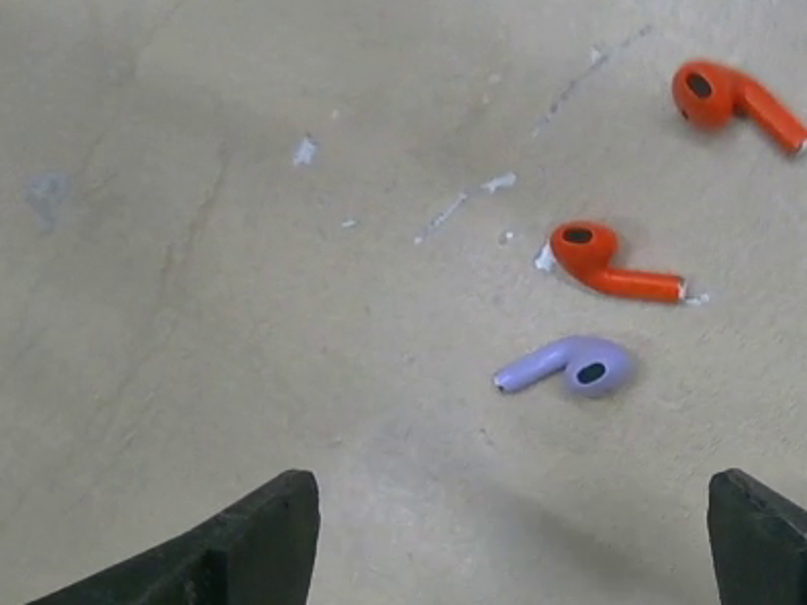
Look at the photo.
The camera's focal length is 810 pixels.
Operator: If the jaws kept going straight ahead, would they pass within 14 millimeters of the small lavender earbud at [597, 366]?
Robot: no
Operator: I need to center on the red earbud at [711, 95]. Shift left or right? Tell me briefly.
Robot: Right, I think.
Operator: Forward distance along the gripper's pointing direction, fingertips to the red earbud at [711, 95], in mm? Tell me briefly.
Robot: Still 74 millimeters.
